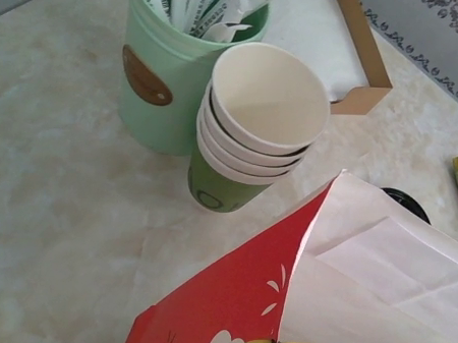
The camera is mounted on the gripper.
the cup located at <270, 101> width across: 8 cm.
